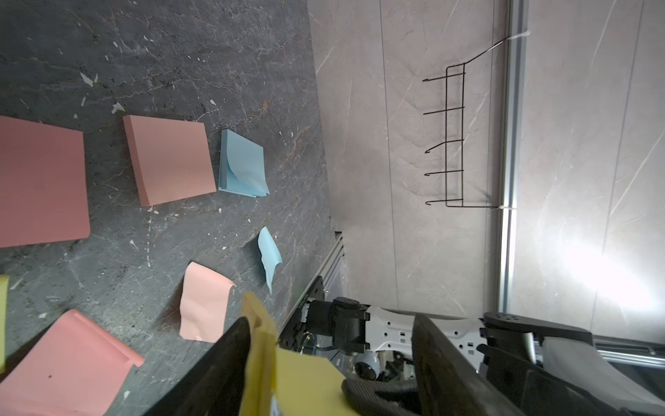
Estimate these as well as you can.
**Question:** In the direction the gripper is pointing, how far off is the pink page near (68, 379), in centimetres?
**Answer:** 3 centimetres.

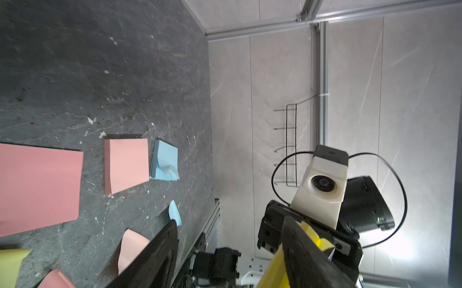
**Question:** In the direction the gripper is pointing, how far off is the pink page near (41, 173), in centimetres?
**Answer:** 7 centimetres.

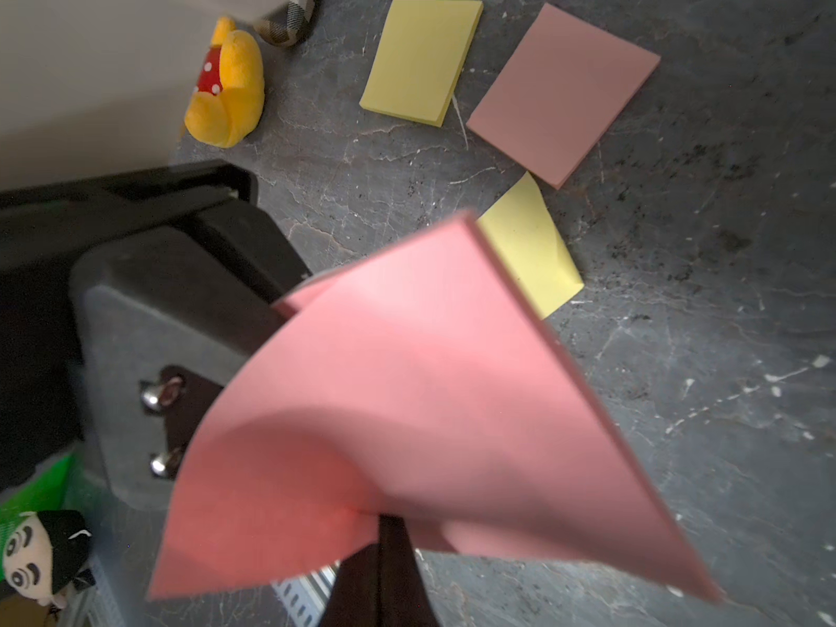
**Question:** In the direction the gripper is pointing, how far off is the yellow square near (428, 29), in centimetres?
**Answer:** 26 centimetres.

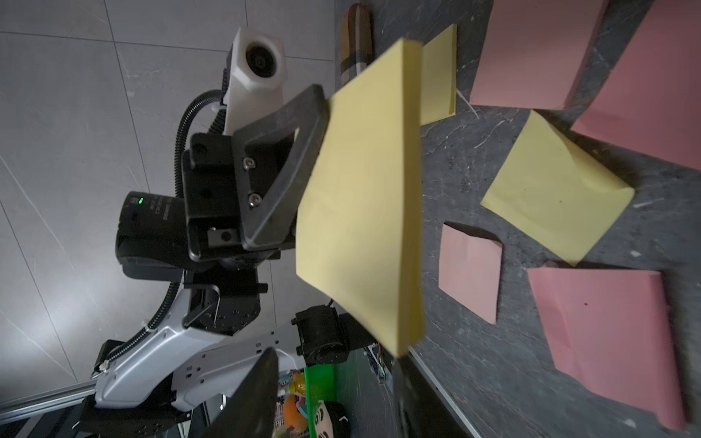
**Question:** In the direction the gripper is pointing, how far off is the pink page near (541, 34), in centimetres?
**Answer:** 14 centimetres.

